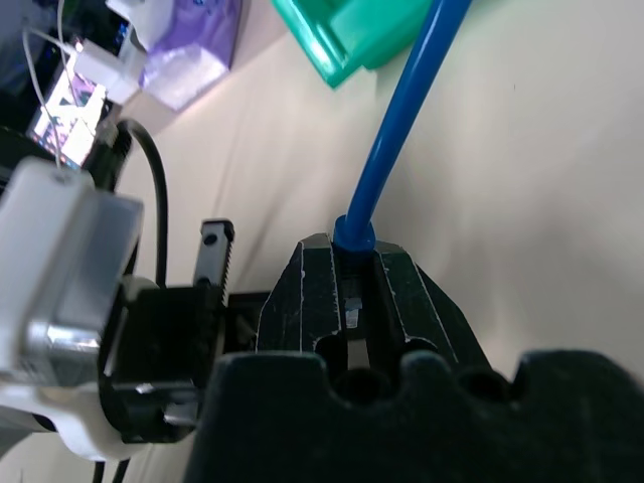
Would you say the point at [82, 71] is behind the point at [483, 307], depth-wise, from the camera's view? (yes/no)
Yes
I want to know how far the point at [538, 240] is from the point at [82, 71]. I need it in millimeters. Leave out the unit.
591
Which has the lower depth value, the point at [643, 427] or the point at [538, 240]?
point at [643, 427]
